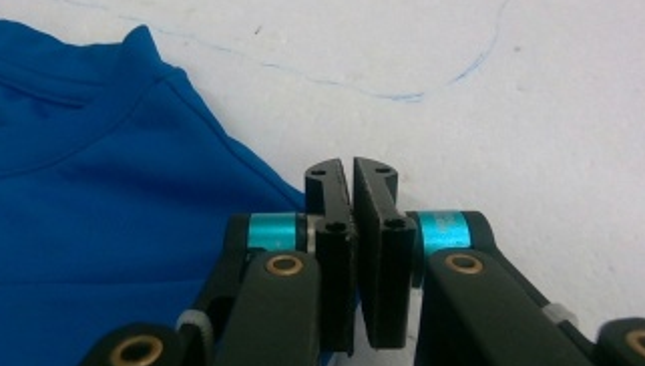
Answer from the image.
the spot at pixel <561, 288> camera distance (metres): 0.108
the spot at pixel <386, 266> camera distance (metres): 0.079
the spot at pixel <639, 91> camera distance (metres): 0.136
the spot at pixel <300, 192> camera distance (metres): 0.112
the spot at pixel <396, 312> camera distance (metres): 0.082
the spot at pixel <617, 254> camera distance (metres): 0.112
